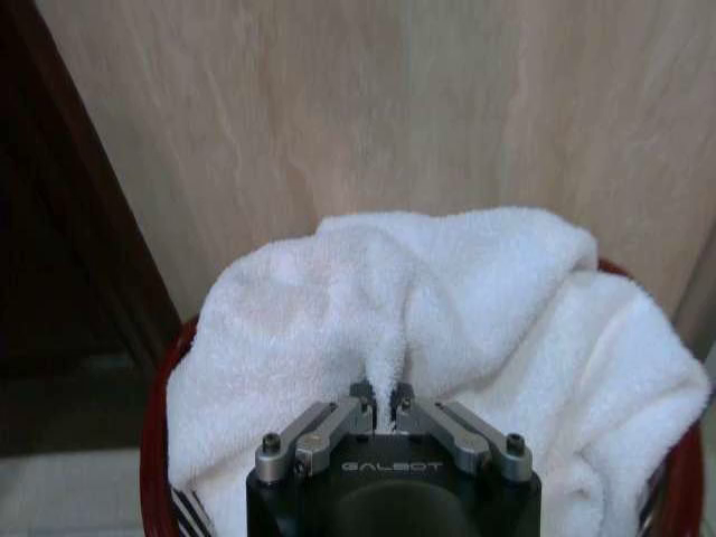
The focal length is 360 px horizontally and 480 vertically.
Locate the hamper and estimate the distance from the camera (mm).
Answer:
(157, 449), 284 mm

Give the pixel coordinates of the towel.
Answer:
(448, 303)

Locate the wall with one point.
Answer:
(391,101)

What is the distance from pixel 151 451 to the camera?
0.938ft
